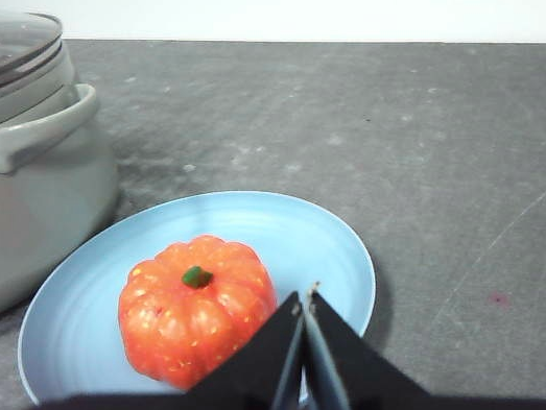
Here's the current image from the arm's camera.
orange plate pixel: Not visible.
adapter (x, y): Not in frame.
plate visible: Yes.
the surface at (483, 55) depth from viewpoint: 624 millimeters.
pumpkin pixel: (194, 309)
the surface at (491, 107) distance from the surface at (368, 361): 470 millimeters.
